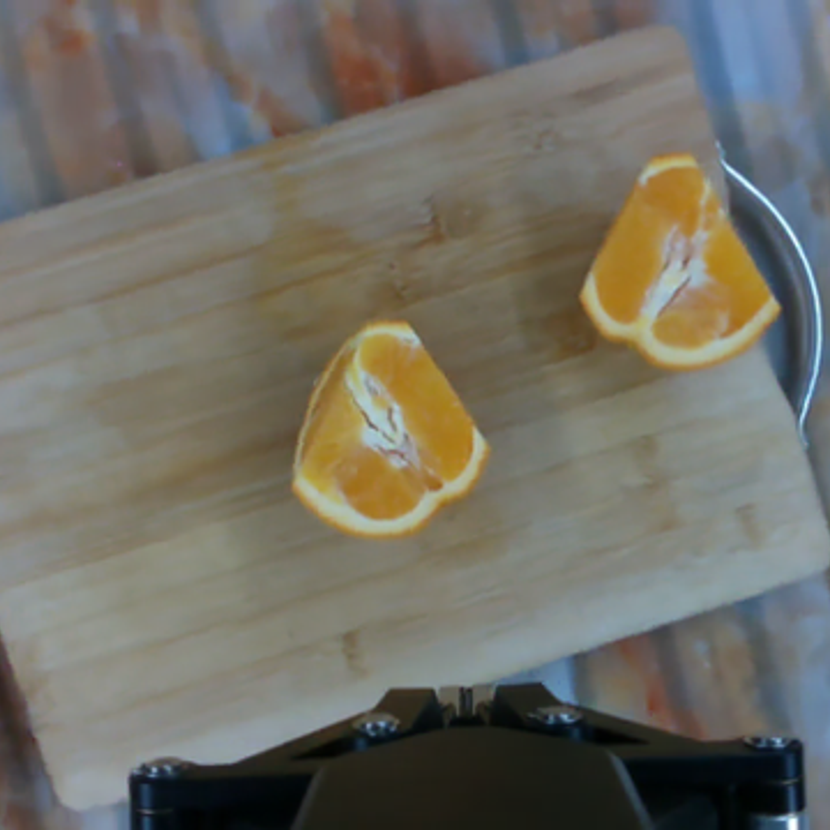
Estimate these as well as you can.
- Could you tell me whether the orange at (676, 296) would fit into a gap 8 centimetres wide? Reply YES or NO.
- YES.
